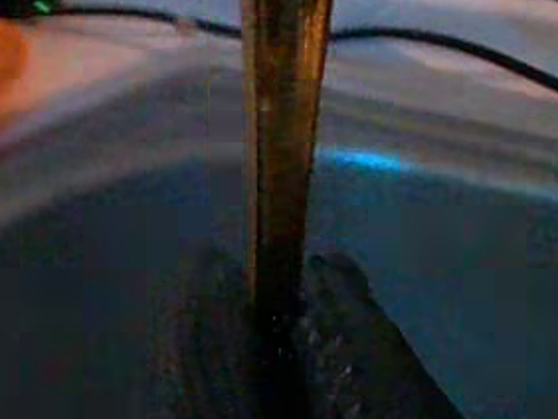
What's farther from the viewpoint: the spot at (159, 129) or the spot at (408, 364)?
the spot at (159, 129)
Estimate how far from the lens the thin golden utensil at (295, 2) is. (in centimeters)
7.5 cm
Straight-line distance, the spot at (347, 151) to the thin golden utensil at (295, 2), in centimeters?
23.7 cm
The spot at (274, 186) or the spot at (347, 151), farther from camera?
the spot at (347, 151)
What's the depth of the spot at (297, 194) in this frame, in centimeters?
8.3 cm
